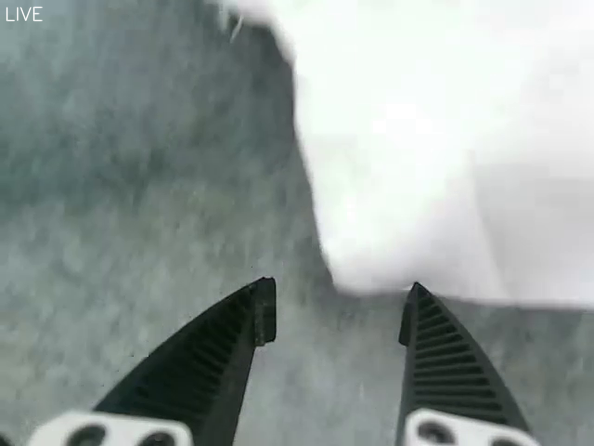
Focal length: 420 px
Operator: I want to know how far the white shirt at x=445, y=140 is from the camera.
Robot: 13 cm
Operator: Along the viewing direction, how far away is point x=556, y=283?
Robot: 15 cm
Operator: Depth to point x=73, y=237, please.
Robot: 14 cm
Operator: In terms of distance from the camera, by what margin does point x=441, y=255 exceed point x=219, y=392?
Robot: 6 cm
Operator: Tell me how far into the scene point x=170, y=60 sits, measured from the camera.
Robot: 12 cm
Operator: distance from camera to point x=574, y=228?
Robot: 14 cm
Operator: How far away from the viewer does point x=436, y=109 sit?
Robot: 13 cm
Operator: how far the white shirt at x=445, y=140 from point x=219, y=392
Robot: 10 cm
